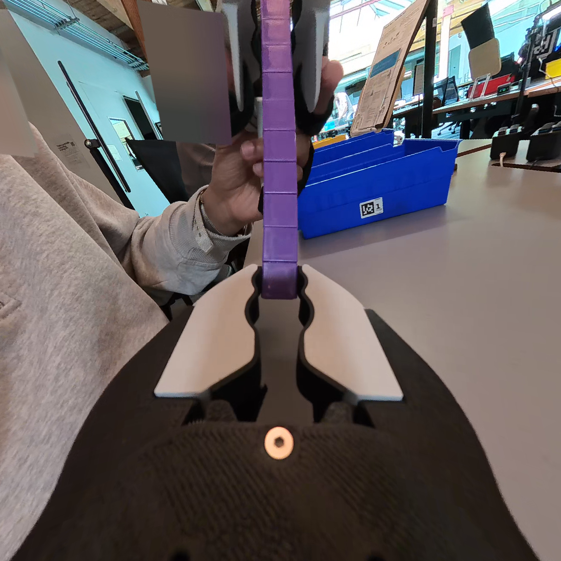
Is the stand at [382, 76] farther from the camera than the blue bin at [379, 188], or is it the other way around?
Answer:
the stand
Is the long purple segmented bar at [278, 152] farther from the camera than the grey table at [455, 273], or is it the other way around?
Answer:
the grey table
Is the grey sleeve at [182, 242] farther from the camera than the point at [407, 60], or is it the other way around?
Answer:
the point at [407, 60]
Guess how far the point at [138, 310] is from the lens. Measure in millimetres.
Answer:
249 millimetres
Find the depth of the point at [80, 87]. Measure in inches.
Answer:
130.8 inches
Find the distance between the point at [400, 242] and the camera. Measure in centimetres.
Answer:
36.5 centimetres
